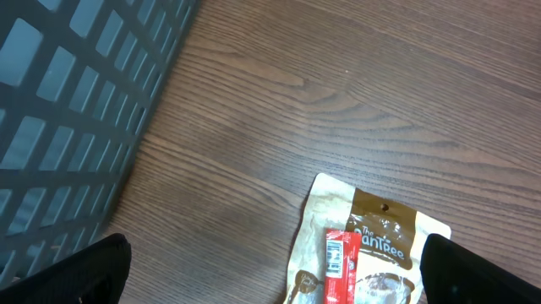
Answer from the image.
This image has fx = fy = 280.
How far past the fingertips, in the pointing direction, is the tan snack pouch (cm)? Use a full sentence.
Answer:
Projected onto the approach axis, the distance from the fingertips to the tan snack pouch comes to 15.5 cm.
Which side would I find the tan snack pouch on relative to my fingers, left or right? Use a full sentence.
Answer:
To center on the tan snack pouch, the arm must translate right.
